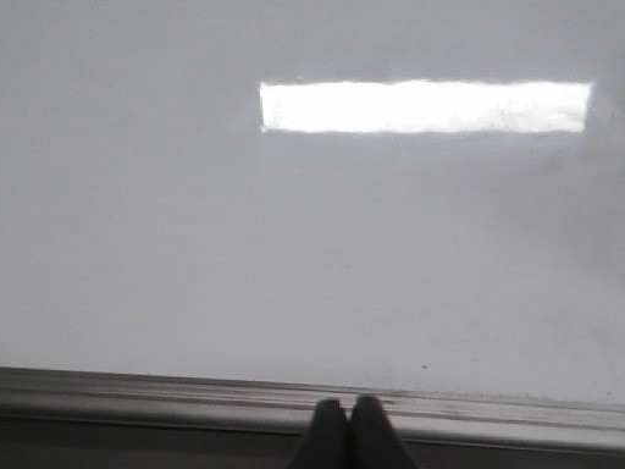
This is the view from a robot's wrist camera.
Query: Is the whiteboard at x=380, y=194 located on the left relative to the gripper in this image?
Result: no
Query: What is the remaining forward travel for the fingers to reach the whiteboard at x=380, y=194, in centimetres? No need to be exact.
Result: 19 centimetres
